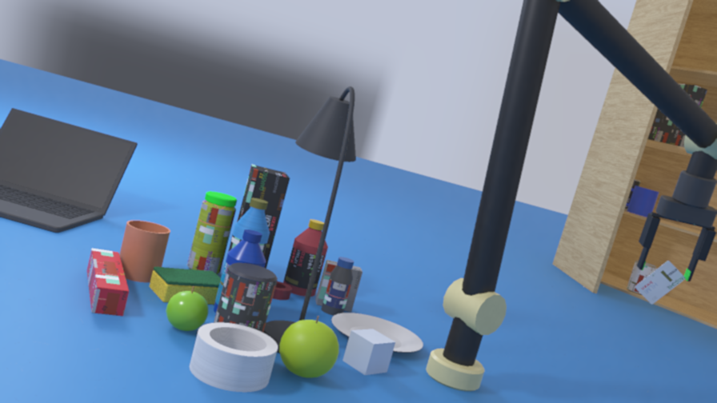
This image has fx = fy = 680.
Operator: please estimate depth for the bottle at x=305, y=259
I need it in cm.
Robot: 132
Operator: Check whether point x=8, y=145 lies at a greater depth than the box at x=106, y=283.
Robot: Yep.
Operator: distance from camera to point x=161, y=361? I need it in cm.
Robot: 88
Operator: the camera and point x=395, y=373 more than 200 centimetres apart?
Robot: Nope.
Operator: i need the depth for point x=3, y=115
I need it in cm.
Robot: 258
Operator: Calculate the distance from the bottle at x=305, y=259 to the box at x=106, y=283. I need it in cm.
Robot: 42
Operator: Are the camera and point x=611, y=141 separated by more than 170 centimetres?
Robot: Yep.
